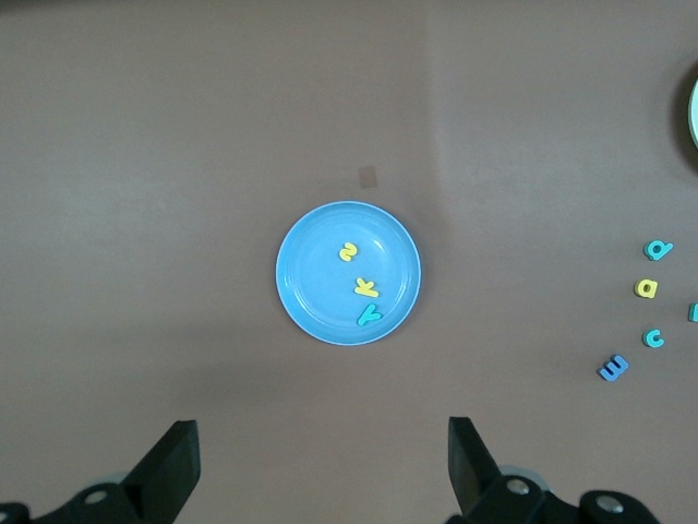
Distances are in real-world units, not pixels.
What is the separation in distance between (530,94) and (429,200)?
0.200 m

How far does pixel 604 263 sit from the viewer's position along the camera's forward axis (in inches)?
23.13

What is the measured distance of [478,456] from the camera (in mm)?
120

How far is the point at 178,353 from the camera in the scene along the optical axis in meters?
0.616

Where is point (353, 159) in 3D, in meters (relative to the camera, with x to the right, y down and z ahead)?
(0.002, -0.149, 0.590)

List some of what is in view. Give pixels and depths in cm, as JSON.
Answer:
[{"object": "blue plate", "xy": [300, 273], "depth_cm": 59.3}]

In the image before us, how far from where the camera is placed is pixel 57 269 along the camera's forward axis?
0.614 metres

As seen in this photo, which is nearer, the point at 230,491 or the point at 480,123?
the point at 480,123

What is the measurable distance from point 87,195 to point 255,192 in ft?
0.808

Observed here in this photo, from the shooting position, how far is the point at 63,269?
61.4cm

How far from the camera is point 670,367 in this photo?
23.34 inches

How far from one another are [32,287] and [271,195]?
0.381 metres

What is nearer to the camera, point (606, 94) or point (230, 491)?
point (606, 94)

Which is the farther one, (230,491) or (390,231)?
(230,491)

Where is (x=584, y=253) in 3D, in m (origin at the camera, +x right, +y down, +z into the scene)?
(0.324, -0.018, 0.588)

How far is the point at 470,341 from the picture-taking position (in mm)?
601

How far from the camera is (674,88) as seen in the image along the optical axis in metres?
0.569

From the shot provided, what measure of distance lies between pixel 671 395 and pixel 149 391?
29.65 inches
